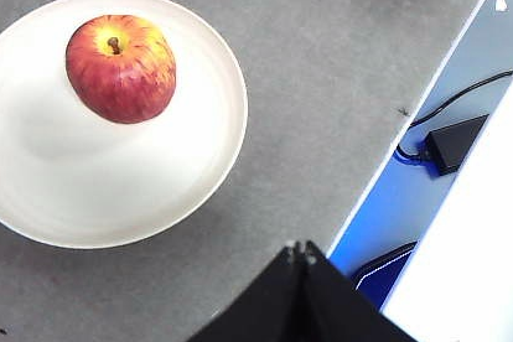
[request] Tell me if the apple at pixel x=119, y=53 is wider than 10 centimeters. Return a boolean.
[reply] False
